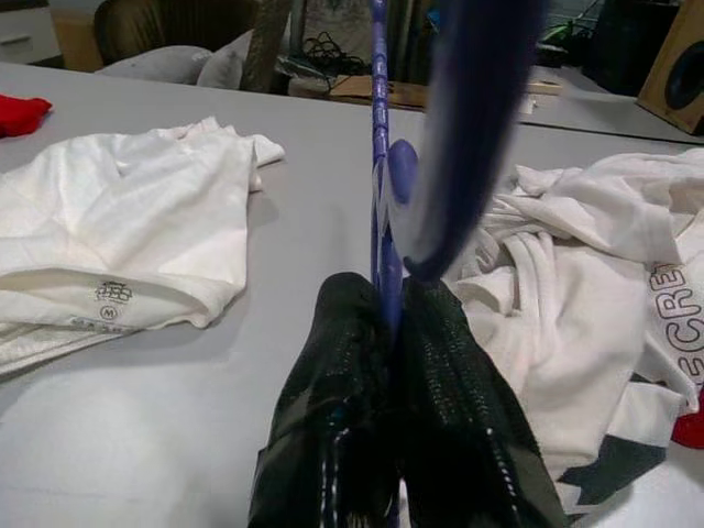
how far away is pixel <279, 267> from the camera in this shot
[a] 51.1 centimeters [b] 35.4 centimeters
[b] 35.4 centimeters
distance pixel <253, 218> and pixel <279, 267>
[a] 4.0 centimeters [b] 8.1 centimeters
[b] 8.1 centimeters
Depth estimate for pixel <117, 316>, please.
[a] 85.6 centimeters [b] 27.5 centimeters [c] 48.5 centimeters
[b] 27.5 centimeters
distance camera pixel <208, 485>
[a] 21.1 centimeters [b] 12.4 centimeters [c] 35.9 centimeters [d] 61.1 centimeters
[a] 21.1 centimeters
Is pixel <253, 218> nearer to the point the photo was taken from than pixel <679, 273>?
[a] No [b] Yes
[a] No
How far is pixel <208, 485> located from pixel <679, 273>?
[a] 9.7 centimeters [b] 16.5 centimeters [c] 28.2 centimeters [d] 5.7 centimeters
[c] 28.2 centimeters
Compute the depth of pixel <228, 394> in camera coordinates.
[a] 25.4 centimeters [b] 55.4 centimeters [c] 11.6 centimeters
[a] 25.4 centimeters
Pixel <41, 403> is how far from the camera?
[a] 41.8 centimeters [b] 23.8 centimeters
[b] 23.8 centimeters
